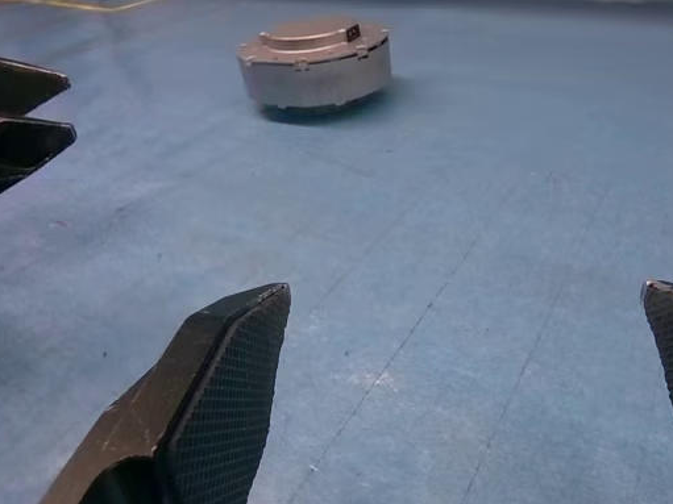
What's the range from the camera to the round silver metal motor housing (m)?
0.318
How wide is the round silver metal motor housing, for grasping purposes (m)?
0.062
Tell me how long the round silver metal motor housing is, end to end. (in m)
0.096
